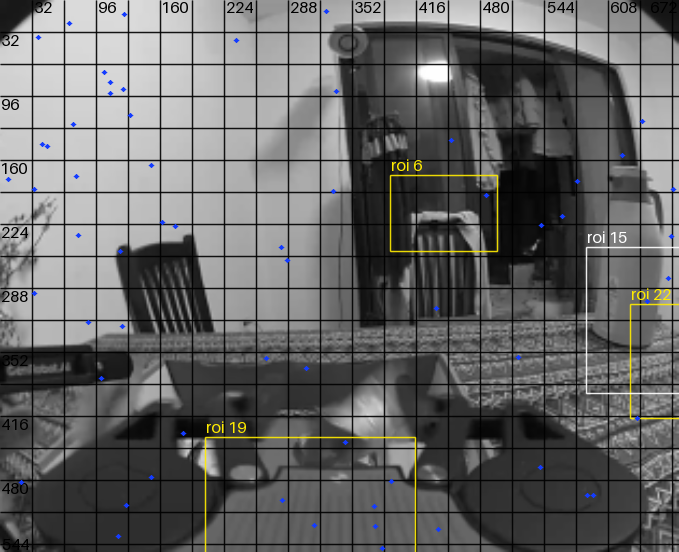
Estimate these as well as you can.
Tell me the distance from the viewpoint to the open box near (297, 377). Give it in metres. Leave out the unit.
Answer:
0.32
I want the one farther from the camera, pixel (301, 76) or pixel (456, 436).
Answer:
pixel (301, 76)
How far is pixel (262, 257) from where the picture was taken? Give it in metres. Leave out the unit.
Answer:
1.86
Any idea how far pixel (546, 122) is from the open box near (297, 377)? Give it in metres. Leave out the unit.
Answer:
2.97
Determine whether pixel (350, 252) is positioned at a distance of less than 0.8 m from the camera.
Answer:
no
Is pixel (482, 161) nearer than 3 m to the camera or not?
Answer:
yes
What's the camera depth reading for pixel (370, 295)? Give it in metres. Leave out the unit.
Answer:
1.71
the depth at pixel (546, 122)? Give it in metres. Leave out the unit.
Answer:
1.95
